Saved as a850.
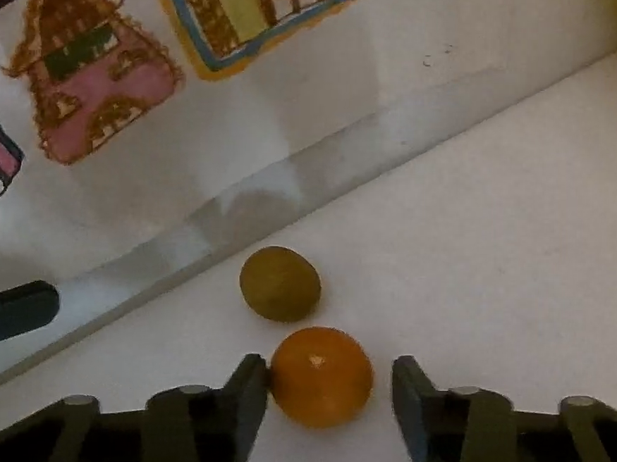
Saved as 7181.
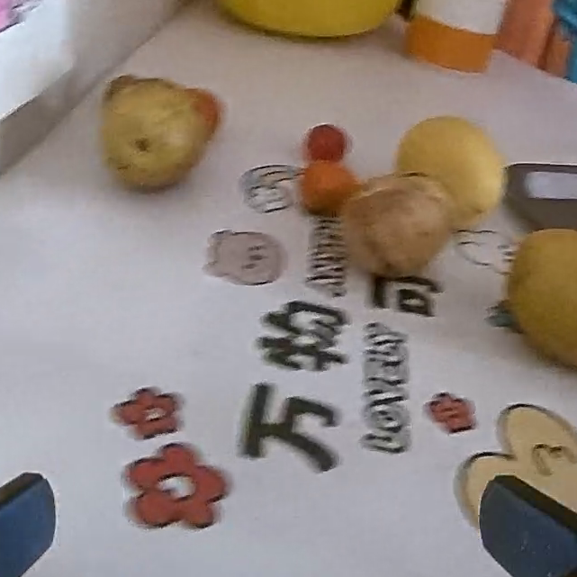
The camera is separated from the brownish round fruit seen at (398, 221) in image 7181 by 0.270 m.
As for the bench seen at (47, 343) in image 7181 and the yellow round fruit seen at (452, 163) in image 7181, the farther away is the yellow round fruit.
